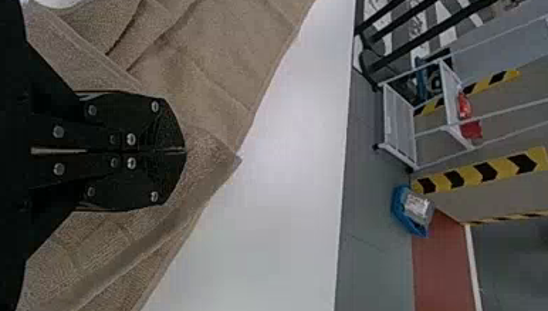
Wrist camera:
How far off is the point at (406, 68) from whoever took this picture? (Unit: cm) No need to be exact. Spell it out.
two hundred sixty-four centimetres

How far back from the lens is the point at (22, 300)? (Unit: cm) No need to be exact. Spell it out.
twenty-one centimetres

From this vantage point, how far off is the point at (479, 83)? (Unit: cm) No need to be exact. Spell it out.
two hundred four centimetres

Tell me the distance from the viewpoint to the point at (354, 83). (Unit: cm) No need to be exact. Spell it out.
two hundred twelve centimetres

